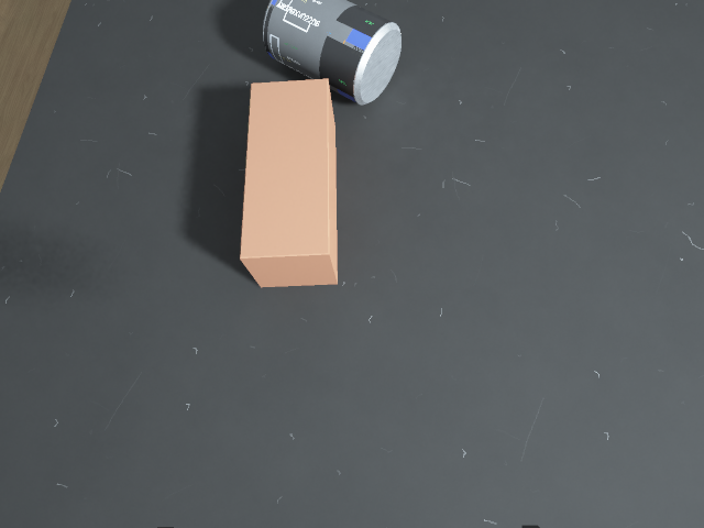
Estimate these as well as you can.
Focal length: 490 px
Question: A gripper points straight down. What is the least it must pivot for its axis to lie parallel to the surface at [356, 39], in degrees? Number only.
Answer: 70

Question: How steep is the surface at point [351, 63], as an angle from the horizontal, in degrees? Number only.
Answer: 50

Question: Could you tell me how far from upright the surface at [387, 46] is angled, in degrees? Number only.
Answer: 0

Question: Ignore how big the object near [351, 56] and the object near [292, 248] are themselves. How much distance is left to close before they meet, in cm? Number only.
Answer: 1.8

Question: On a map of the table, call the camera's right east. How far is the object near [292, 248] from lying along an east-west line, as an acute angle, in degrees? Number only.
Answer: 89

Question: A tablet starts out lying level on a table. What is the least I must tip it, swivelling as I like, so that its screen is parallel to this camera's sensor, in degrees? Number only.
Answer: 21

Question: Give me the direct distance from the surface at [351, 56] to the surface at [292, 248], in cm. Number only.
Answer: 17.9

